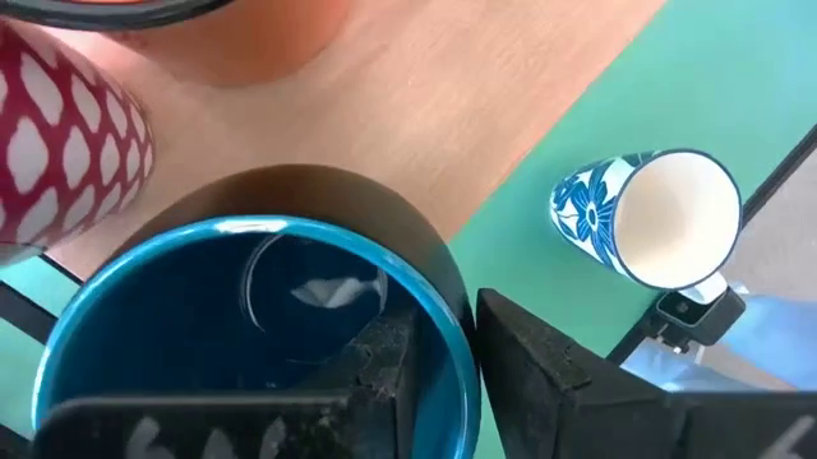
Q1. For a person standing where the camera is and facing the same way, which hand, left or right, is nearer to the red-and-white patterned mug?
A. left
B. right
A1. A

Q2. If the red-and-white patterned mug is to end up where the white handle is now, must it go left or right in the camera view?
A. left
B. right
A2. B

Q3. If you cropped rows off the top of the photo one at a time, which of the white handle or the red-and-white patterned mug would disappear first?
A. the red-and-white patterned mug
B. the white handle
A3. A

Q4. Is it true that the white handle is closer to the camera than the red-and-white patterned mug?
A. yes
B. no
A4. B

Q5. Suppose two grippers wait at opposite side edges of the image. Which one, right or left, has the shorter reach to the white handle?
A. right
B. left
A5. A

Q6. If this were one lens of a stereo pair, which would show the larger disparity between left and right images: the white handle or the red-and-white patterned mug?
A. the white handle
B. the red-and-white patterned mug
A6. B

